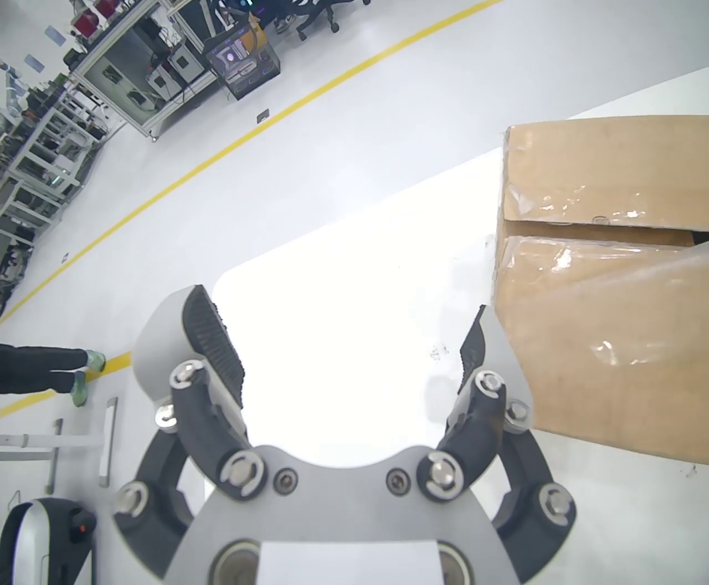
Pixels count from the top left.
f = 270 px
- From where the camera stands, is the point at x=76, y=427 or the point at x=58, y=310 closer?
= point at x=76, y=427
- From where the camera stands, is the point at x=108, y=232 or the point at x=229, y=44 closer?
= point at x=229, y=44
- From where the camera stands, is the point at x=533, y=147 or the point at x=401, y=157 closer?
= point at x=533, y=147
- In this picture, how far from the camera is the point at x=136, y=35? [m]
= 2.28
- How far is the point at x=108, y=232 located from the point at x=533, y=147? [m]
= 3.28
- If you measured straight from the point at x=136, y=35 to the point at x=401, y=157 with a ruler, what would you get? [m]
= 3.10
